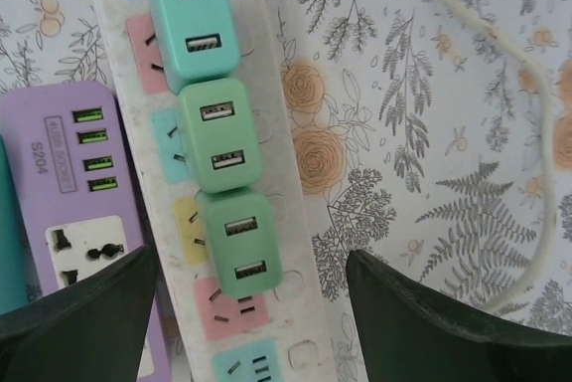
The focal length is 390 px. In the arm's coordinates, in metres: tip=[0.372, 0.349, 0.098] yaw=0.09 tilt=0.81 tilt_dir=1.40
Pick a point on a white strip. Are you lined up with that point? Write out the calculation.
White strip: pixel (279, 317)
Where the gripper would land, going straight down: (250, 255)
Error right in the picture ≈ 0.027 m
Error up in the picture ≈ -0.046 m
Picture right, in the arm's axes = (cos(yaw), sin(yaw)) = (cos(0.09), sin(0.09)) = (0.996, 0.090)
Picture up, in the arm's axes = (-sin(yaw), cos(yaw)) = (-0.090, 0.996)
Move = error right × picture right + error up × picture up = 0.027 × (0.996, 0.090) + (-0.046) × (-0.090, 0.996) = (0.031, -0.043) m
New position = tip + move = (0.372, 0.349) + (0.031, -0.043) = (0.403, 0.306) m
Length of the move = √(0.031² + (-0.043)²) = 0.053 m
Lined up (within 0.02 m)? 0.053 ≥ 0.02, so no
